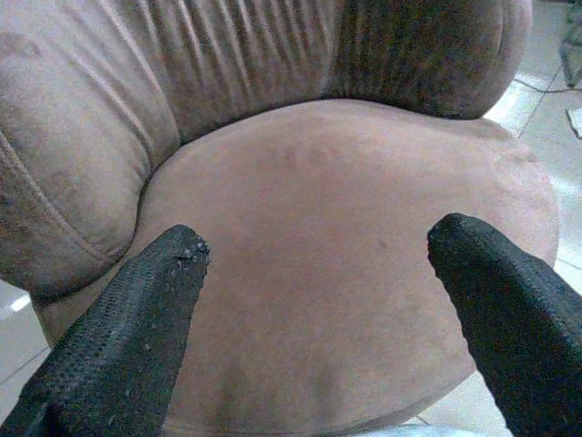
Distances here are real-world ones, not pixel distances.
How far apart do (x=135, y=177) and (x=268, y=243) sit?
0.729 ft

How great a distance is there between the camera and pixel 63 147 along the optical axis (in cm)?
37.2

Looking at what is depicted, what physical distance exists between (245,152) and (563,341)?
56.5cm

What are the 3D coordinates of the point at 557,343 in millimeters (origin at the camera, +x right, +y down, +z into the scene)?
(44, 20, 61)

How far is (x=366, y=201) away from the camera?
500 millimetres

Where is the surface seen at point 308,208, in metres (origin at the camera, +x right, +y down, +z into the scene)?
(0.022, -0.015, 0.492)

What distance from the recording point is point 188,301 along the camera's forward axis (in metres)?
0.091

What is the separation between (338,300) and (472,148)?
1.283 feet

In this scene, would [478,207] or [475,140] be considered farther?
[475,140]

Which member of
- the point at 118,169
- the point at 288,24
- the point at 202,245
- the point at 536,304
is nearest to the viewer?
the point at 536,304

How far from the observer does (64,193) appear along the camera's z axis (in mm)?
370

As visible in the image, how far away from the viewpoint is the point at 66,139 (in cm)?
37.8

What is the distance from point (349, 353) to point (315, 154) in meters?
0.313

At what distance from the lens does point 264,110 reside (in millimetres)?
708

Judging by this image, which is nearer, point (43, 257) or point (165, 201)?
point (43, 257)

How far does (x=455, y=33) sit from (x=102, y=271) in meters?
0.652

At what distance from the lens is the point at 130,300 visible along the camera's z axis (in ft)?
0.224

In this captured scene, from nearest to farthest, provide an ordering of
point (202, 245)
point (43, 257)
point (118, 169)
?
point (202, 245)
point (43, 257)
point (118, 169)

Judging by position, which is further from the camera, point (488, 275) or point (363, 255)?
point (363, 255)

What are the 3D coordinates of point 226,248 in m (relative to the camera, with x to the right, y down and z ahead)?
(-0.079, 0.036, 0.454)

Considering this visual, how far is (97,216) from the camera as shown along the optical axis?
0.413m

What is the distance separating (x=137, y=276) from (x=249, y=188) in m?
0.459

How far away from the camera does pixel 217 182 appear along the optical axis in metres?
0.549
